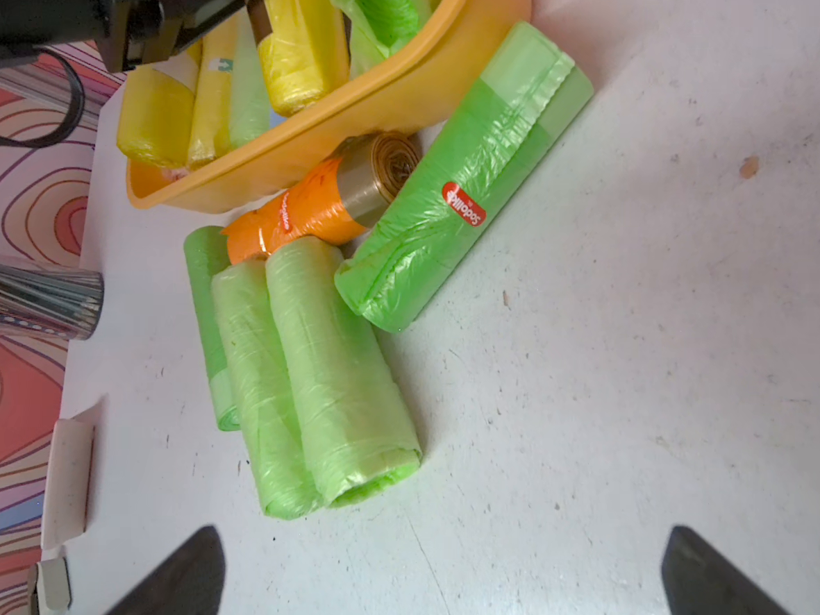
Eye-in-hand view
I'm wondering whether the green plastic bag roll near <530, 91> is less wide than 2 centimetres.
no
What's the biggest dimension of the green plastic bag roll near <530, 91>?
~14.1 centimetres
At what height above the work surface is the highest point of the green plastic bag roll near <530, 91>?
~4.7 centimetres
